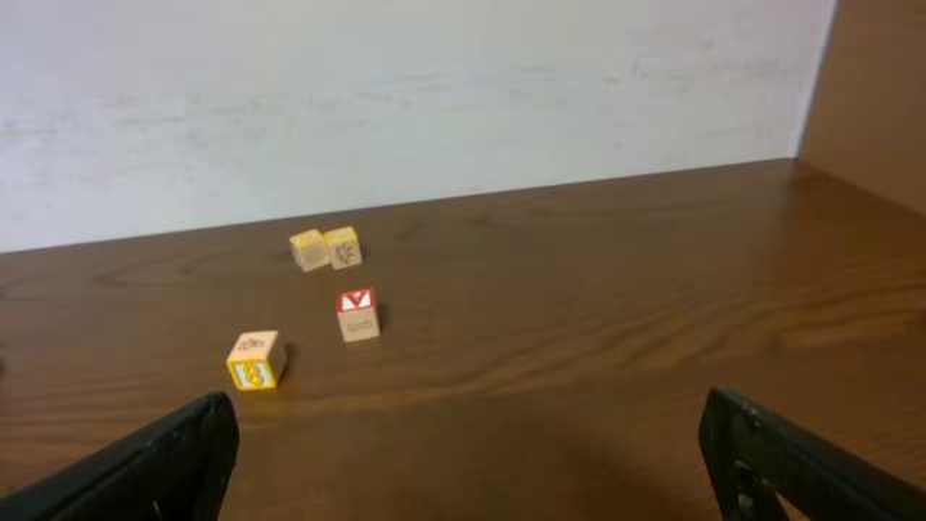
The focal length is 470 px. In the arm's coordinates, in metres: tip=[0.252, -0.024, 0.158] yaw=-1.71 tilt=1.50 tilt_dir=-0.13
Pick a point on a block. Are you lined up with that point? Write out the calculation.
Block: pixel (255, 361)
Spot straight below the gripper: below the image
Gap right in the image ≈ -0.161 m
Gap up in the image ≈ 0.189 m
Image right, in the arm's axes = (cos(yaw), sin(yaw)) = (cos(-1.71), sin(-1.71)) = (-0.139, -0.990)
Image up, in the arm's axes = (-sin(yaw), cos(yaw)) = (0.990, -0.139)
Move = gap right × image right + gap up × image up = -0.161 × (-0.139, -0.990) + 0.189 × (0.990, -0.139) = (0.209, 0.133) m
New position = tip + move = (0.252, -0.024) + (0.209, 0.133) = (0.461, 0.109) m
Length of the move = √(0.209² + 0.133²) = 0.248 m
Lined up (within 0.02 m)? 0.248 ≥ 0.02, so no
